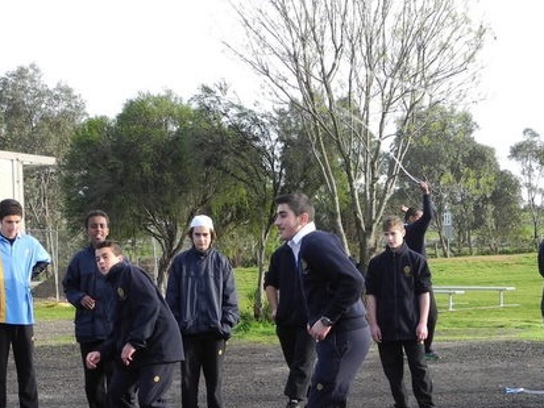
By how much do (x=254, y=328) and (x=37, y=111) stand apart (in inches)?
1399

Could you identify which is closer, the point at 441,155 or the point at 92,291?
the point at 92,291

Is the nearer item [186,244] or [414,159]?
[186,244]

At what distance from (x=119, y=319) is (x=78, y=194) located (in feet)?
64.4

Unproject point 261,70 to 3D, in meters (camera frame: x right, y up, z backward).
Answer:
(-0.20, 2.59, -17.80)

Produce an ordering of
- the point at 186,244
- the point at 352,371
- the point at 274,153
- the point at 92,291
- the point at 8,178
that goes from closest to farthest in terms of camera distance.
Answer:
the point at 352,371 < the point at 92,291 < the point at 8,178 < the point at 274,153 < the point at 186,244

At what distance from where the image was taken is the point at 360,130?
18.5 meters

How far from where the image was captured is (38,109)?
5004 centimetres

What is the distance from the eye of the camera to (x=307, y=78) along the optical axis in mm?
17670

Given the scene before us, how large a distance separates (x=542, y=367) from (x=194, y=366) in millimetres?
5555

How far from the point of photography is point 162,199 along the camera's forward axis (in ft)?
82.9

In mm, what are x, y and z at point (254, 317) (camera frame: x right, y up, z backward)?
(-369, -2453, -19534)

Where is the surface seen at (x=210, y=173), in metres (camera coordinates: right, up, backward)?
(-1.63, 0.81, -24.04)

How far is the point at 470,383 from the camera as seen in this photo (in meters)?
10.5

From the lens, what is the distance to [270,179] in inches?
904

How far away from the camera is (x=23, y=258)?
8.22 m

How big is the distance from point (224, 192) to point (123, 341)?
57.3ft

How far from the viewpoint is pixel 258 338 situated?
15766 millimetres

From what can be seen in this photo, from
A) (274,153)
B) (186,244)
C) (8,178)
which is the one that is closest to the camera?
(8,178)

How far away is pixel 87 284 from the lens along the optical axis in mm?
8040

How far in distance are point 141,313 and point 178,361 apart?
1.65 ft

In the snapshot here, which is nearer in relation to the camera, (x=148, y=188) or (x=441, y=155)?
(x=148, y=188)

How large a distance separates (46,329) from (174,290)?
1094 cm
